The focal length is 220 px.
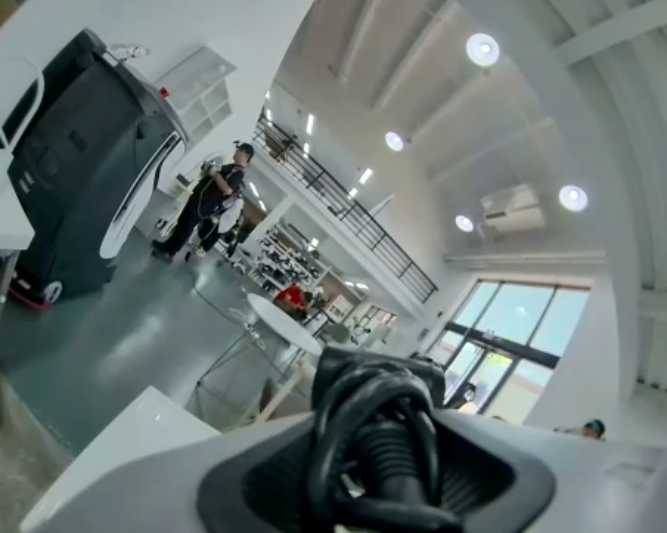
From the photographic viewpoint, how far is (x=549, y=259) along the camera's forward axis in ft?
11.490

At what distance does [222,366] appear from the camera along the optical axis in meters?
1.578

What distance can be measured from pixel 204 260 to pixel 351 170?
551.3 centimetres

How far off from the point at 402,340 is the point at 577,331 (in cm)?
459.8

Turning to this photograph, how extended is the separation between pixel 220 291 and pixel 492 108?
6.046m

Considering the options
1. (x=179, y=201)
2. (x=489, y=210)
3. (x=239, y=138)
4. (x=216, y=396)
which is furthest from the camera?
(x=489, y=210)

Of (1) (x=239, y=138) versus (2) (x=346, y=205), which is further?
(2) (x=346, y=205)

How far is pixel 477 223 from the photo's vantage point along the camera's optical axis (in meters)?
5.604

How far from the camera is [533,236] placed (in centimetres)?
422.5

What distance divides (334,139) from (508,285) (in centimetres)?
673.5

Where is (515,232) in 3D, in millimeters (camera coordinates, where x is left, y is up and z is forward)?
(-4616, 1053, 4682)

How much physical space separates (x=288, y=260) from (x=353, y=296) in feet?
7.565

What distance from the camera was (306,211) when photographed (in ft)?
19.591

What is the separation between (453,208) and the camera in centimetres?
635.2

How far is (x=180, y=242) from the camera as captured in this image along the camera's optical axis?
2.517 m

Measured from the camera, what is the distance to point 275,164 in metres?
5.836

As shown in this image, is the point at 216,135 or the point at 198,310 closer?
the point at 198,310

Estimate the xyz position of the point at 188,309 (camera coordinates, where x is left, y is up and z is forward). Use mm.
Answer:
(1377, -358, 1948)

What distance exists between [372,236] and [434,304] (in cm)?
281.9

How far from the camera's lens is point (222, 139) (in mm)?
3079

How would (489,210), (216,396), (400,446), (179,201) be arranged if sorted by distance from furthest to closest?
(489,210) > (179,201) > (216,396) > (400,446)

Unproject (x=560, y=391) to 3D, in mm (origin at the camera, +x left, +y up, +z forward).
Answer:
(-3381, -1792, 1981)

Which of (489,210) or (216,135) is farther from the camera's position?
(489,210)
